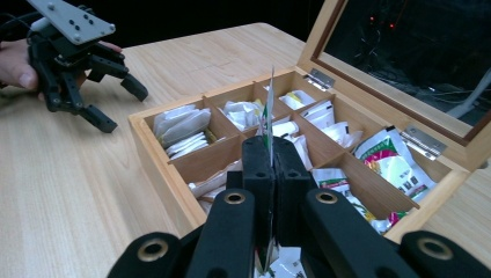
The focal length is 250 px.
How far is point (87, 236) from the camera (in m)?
0.230
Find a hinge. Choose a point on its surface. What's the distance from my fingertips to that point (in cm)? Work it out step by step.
Where the fingertips would meet: pixel (264, 153), depth ~ 11.2 cm
Hinge: pixel (418, 140), depth ~ 24.9 cm
Forward = object depth - fingertip depth = 24.9 - 11.2 = 13.7 cm
Right of the fingertips ~ 16.4 cm
Down from the fingertips ~ -0.5 cm
Distance = sqrt(forward**2 + right**2 + down**2) = sqrt(13.7**2 + 16.4**2 + (-0.5)**2) = 21.4 cm
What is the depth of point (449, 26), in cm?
102.2
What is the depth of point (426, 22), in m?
1.064
